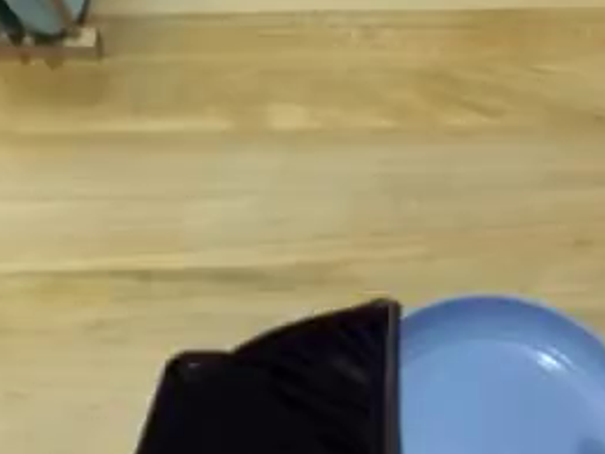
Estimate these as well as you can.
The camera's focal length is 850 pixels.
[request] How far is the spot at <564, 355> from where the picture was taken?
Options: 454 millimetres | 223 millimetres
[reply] 454 millimetres
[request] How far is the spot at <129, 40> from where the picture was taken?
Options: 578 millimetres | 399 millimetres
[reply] 578 millimetres
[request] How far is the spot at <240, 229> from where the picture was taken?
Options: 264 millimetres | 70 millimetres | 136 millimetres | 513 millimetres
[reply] 513 millimetres
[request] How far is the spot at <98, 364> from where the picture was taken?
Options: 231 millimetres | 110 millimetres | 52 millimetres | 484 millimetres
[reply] 484 millimetres
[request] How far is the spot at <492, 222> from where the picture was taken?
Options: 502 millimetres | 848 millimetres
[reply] 502 millimetres
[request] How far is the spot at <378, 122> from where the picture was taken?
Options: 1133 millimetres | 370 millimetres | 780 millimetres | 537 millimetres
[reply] 537 millimetres
